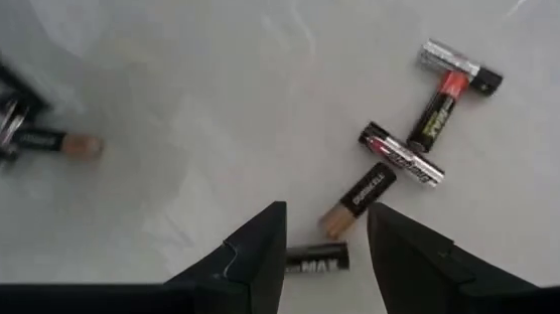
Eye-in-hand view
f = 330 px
fingertips to the dark battery at (434, 118) (centimeters; positive means right and up and forward) = [6.6, 1.2, 8.1]
Hand cam up/down from the gripper's centerline for the black-and-copper battery at (319, 259) = down
the black-and-copper battery at (319, 259) forward offset from fingertips along the gripper's axis (centimeters) = 4.1
